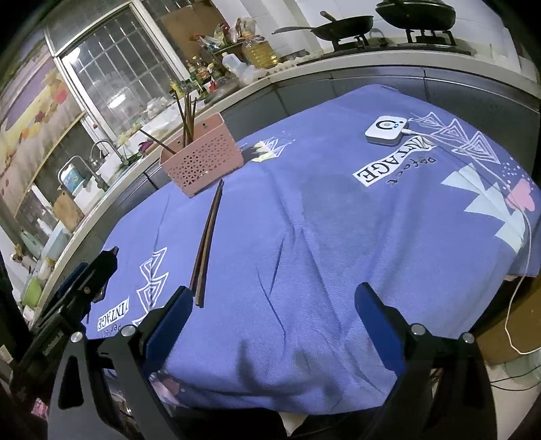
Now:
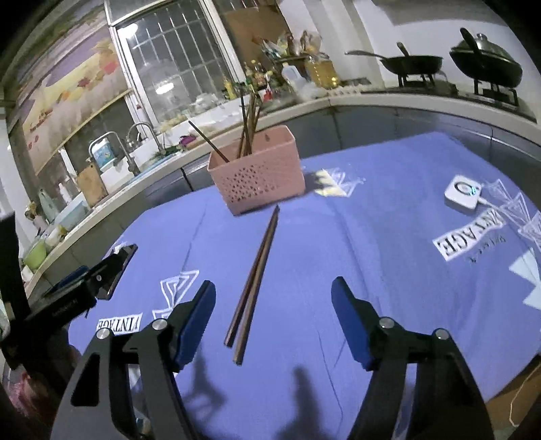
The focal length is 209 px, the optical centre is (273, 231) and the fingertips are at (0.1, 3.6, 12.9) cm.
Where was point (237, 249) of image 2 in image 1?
[193, 222]
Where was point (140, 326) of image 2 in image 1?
[129, 306]
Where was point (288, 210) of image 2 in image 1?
[230, 181]
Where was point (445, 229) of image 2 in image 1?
[367, 162]
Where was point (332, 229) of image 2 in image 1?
[265, 187]
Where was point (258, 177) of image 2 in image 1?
[201, 161]
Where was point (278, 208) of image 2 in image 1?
[222, 181]
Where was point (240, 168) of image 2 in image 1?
[184, 157]
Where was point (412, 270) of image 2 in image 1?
[332, 202]
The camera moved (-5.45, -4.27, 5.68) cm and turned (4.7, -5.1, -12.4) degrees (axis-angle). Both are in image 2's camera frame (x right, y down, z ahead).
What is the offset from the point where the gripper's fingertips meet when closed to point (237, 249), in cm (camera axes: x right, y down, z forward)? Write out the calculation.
Match in image 1: (193, 222)
Lens distortion: too large to triangulate
Estimated depth ≈ 32.2 cm
Right of the camera = (x - centre x) × depth / focal length = (237 - 273) × 32.2 / 209 = -5.5 cm
Down from the camera = (y - centre y) × depth / focal length = (249 - 231) × 32.2 / 209 = 2.8 cm
From the fingertips = (right, down, depth) - fingertips = (-5.5, 2.8, 32.2) - (0.1, 3.6, 12.9) = (-5.6, -0.8, 19.3) cm
Would closing now pinch that exact spot? no
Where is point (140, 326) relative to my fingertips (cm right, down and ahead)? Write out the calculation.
Match in image 1: (129, 306)
Lens distortion: too large to triangulate
Estimated depth ≈ 25.3 cm
Right of the camera ≈ -20.9 cm
Down from the camera ≈ 14.9 cm
From the fingertips = (right, down, depth) - fingertips = (-20.9, 14.9, 25.3) - (0.1, 3.6, 12.9) = (-21.0, 11.3, 12.4) cm
Would closing now pinch that exact spot? no
